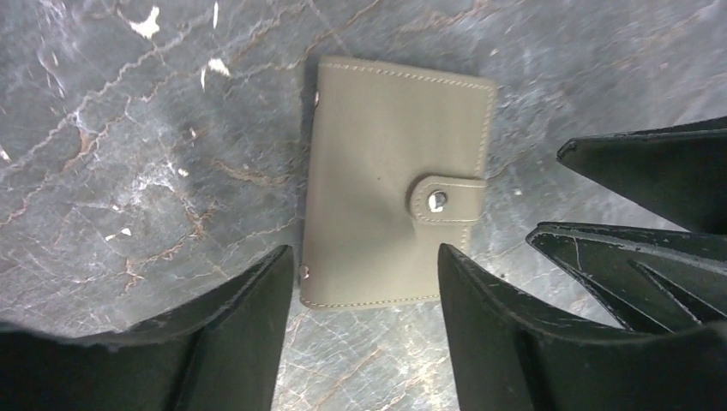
Looking at the card holder, how wide is it? I need it in inches. Leave out the unit.
3.0
distance from the round metal snap at pixel (437,197) to the card holder at pixel (402,116)? I need it in inches. Leave out the unit.
1.5
Give the depth of the round metal snap at pixel (437,197) relative to the camera. I need it in inches. Leave out the unit.
6.2
